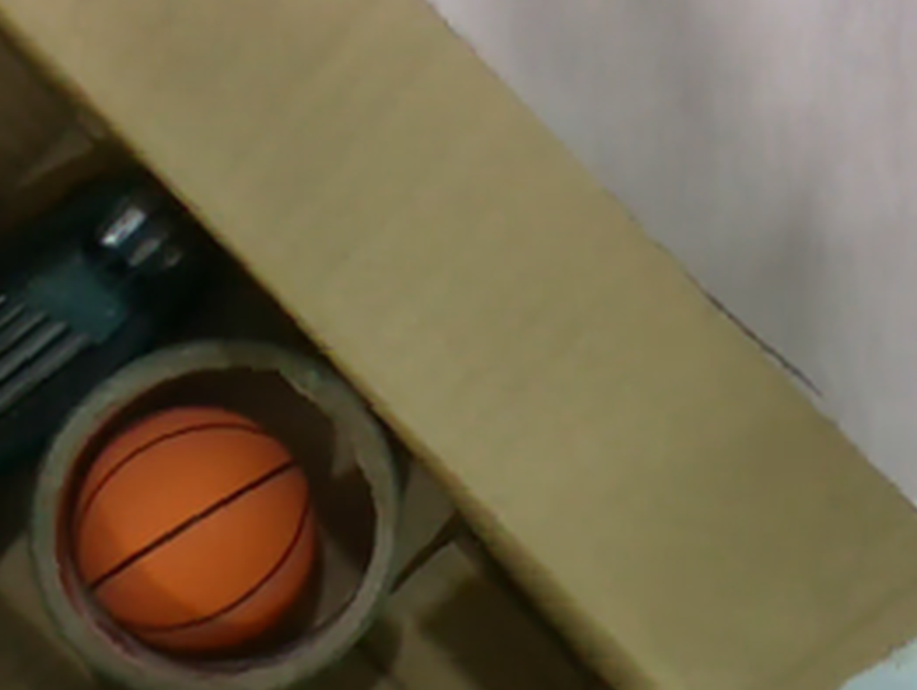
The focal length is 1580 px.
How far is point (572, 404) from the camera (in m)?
0.273
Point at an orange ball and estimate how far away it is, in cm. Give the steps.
Pixel: (197, 523)
Edges: (196, 408), (196, 653)
Size in pixels = 653 - 408 = 245 px
True size ≈ 5.8 cm
Distance from the camera = focal length × true size / size in pixels = 1580 × 5.8 / 245 = 37.4 cm
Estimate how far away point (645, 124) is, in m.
0.427
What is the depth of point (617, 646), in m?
0.284
